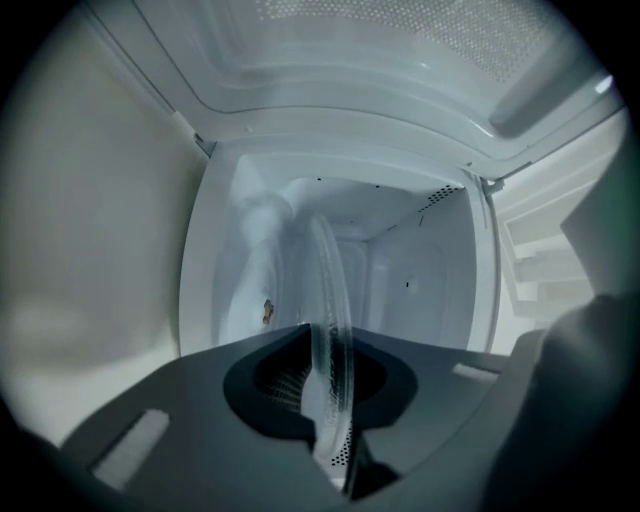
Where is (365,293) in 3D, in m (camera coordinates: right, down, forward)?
(0.106, 0.090, 0.332)

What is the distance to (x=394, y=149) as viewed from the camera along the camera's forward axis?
8.6 cm

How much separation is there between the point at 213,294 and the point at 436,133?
6.85 inches

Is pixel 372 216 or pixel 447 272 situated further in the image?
pixel 372 216

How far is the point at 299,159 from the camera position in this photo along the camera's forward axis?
0.326ft

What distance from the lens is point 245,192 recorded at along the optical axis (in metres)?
0.105

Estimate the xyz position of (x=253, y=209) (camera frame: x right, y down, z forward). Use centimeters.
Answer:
(-5.8, -4.0, 12.4)

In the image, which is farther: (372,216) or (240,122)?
(372,216)

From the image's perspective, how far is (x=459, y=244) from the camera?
98 mm

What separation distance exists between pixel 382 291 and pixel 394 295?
3.7cm

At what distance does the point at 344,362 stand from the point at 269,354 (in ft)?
0.145

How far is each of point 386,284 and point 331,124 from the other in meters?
0.273

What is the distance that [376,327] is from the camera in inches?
11.25

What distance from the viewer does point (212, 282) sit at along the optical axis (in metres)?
0.082

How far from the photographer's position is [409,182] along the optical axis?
0.360 ft

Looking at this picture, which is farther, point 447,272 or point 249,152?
point 447,272

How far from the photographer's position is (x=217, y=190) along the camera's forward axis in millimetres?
86
